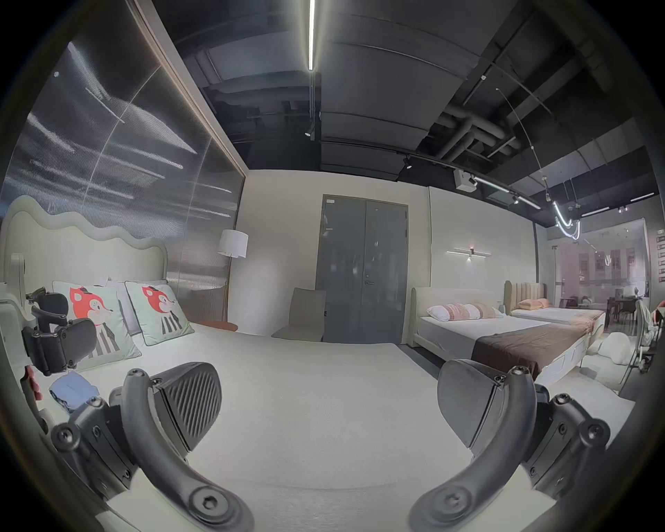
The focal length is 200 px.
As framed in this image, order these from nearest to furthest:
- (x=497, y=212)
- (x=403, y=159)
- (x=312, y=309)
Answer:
(x=312, y=309)
(x=403, y=159)
(x=497, y=212)

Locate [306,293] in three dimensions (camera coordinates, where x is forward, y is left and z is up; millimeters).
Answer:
(2111, 288, -289)

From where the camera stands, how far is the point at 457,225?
123.95 inches

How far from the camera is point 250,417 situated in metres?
0.45

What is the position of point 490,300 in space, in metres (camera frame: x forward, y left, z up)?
(2.828, -2.910, -0.604)

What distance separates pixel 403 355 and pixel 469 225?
3310 millimetres

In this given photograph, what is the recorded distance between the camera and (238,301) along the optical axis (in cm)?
275.0

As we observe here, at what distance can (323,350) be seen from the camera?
116.5 centimetres

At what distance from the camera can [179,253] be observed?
1619mm

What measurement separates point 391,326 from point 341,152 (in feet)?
9.06

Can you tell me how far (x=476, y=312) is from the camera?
243.9cm

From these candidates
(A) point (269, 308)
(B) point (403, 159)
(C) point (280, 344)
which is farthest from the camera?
(A) point (269, 308)

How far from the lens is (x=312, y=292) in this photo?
2.12 meters

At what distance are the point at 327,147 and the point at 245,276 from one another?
2.26 m

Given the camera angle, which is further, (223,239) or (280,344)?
(223,239)

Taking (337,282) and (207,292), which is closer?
(207,292)

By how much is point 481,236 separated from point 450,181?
1259 millimetres

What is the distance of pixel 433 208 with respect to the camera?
313.8cm

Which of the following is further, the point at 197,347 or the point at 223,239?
the point at 223,239

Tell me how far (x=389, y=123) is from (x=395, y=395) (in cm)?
252.9

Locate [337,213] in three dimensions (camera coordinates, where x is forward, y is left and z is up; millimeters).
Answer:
(3033, -78, 847)

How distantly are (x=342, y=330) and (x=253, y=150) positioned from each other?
3535 millimetres

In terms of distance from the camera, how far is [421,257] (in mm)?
3071
